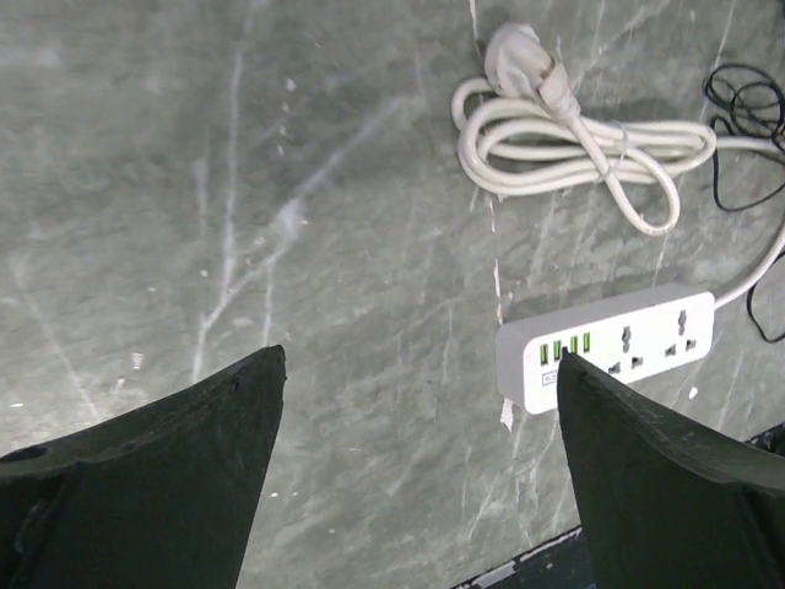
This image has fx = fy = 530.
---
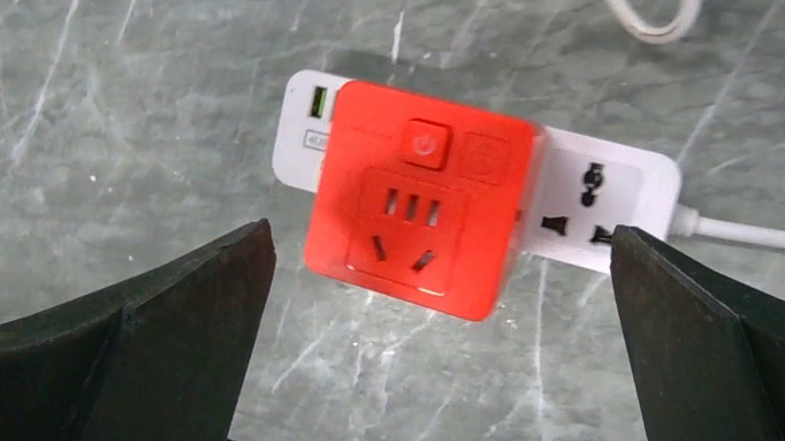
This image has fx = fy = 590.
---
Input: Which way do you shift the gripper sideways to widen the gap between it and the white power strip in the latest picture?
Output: left
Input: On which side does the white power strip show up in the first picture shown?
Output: right
